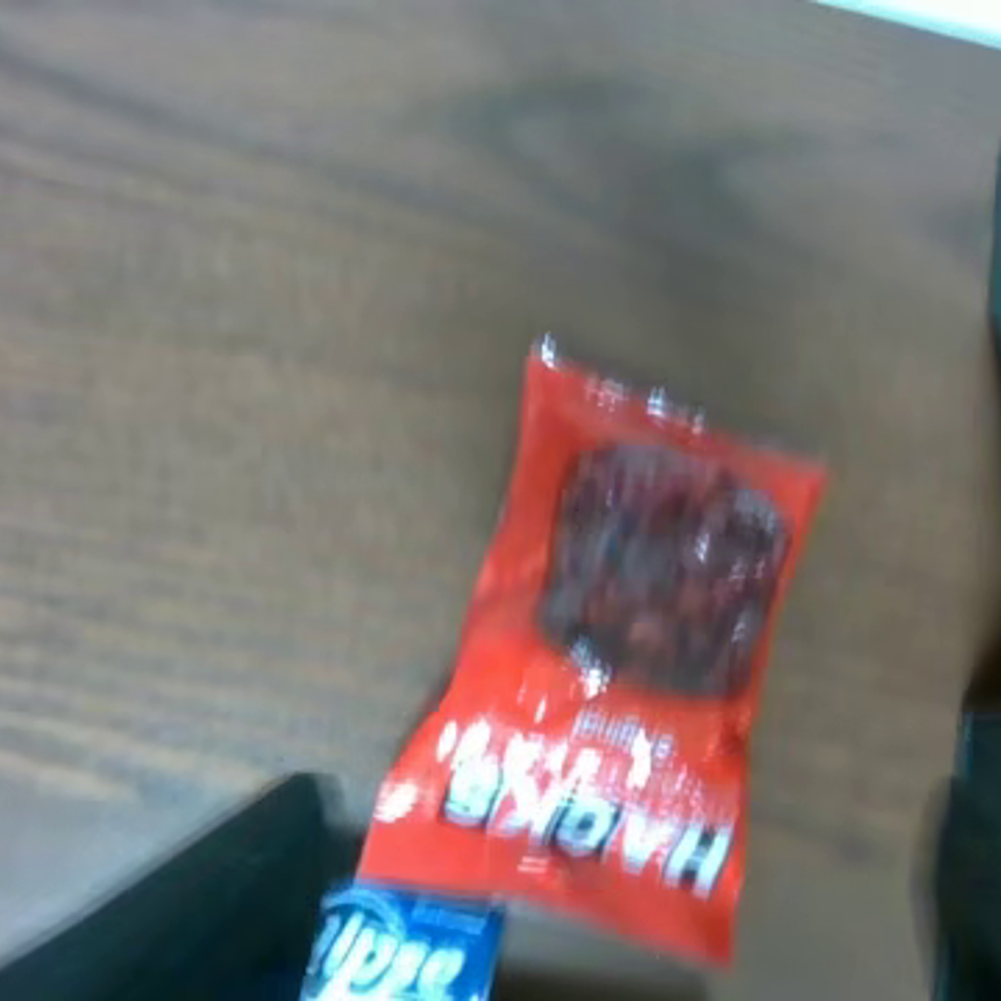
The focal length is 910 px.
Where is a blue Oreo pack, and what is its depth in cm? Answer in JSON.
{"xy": [410, 943], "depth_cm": 25.1}
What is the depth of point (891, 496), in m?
0.34
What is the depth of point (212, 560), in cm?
28.7
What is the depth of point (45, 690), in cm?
26.9
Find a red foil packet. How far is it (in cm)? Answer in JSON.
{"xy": [565, 788], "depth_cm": 26.8}
